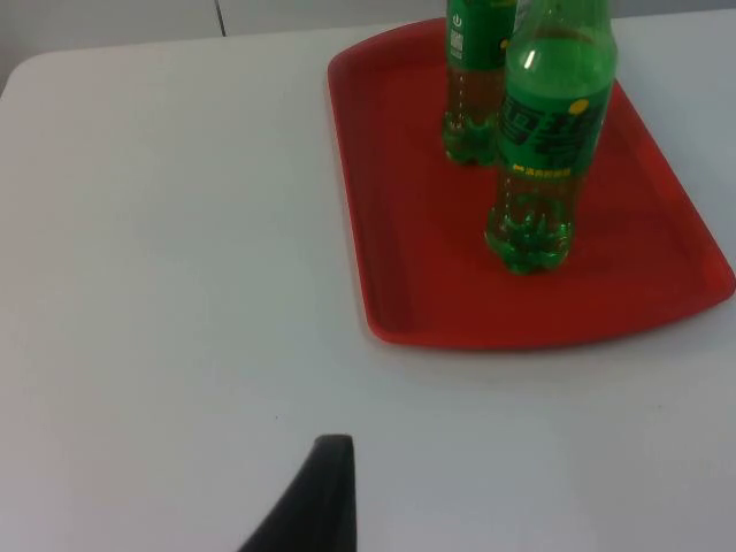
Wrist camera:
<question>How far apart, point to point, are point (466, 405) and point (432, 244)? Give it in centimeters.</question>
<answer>13.8 cm</answer>
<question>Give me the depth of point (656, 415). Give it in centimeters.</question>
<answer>43.7 cm</answer>
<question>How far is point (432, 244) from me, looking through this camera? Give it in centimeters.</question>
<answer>53.0 cm</answer>
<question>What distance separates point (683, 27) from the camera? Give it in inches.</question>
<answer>28.3 in</answer>
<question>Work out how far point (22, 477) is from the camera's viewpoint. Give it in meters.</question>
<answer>0.423 m</answer>
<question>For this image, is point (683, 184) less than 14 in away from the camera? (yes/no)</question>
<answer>No</answer>
